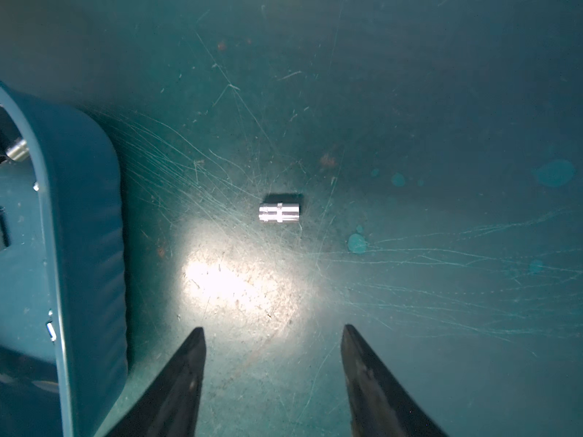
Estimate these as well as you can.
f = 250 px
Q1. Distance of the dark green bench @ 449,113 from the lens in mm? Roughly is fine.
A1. 153 millimetres

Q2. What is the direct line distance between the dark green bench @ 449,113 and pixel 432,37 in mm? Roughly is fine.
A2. 41 millimetres

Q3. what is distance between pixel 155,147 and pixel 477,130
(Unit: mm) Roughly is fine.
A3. 203 millimetres

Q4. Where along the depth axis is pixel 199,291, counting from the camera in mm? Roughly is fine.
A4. 179 millimetres

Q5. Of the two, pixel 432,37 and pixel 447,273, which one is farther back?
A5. Pixel 447,273

